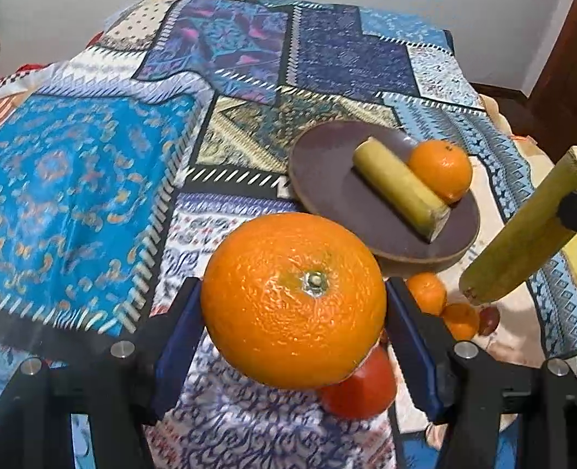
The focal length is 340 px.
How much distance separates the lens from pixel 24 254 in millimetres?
203

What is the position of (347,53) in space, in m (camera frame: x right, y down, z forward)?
(0.097, -0.294, 0.487)

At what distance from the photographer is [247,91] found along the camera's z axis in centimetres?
39.0

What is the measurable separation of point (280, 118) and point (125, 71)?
21.2 cm

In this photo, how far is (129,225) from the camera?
24.5 centimetres

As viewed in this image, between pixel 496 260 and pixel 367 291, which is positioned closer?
pixel 367 291

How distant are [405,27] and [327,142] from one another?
0.40 metres

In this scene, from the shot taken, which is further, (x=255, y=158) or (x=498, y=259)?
(x=255, y=158)

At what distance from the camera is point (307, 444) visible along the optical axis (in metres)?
0.18

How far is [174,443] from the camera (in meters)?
0.16

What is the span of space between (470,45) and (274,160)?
175.9 centimetres

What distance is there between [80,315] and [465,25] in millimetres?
1902

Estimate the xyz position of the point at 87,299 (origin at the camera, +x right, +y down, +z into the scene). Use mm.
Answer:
(-132, 46, 190)

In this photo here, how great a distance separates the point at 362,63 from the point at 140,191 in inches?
15.96

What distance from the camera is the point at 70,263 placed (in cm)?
21.2

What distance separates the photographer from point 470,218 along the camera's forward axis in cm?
29.3

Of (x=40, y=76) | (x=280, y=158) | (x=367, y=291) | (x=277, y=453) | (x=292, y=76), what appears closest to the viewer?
(x=367, y=291)

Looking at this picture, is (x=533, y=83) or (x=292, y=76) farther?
(x=533, y=83)

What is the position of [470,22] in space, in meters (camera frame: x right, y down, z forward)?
(0.951, -1.073, 1.290)

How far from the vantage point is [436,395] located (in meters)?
0.07

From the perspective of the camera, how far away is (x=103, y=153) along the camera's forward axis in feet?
0.85

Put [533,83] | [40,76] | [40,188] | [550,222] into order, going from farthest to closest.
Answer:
[533,83]
[40,76]
[40,188]
[550,222]

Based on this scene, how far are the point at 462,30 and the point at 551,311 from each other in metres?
1.69
